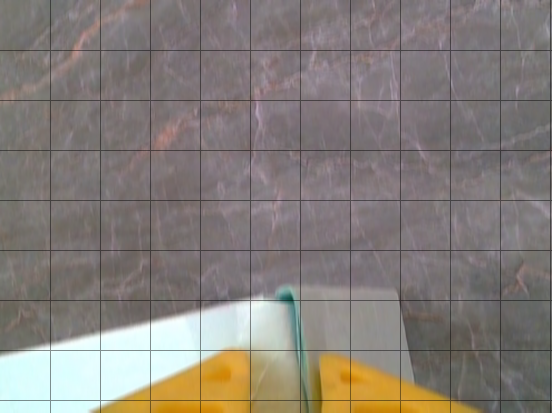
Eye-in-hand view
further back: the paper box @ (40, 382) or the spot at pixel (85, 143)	The spot at pixel (85, 143).
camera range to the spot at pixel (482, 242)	167 millimetres.
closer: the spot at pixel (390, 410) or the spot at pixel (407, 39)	The spot at pixel (390, 410).
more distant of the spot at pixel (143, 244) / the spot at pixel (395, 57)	The spot at pixel (143, 244).
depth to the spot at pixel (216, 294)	219 millimetres.
